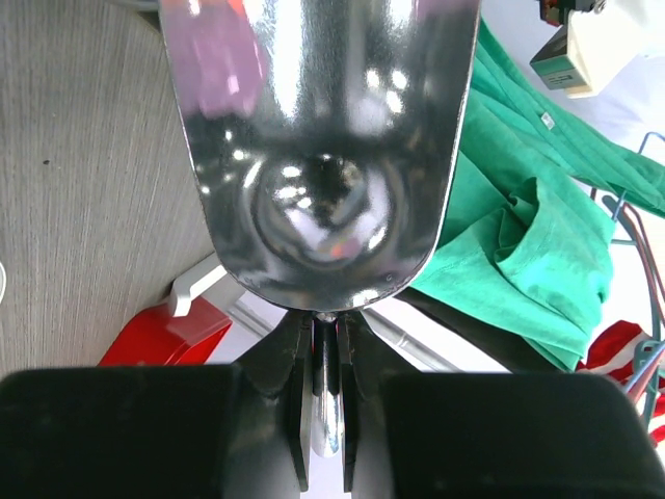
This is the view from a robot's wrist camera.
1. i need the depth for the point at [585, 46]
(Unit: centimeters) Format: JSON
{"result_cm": 20.2}
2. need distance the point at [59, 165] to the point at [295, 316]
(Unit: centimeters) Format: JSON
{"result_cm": 14.5}
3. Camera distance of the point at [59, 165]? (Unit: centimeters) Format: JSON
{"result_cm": 18.1}
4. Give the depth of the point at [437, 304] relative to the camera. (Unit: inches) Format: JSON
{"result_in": 14.3}
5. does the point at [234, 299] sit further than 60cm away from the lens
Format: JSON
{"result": true}
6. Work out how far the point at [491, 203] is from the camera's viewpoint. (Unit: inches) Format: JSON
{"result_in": 13.6}
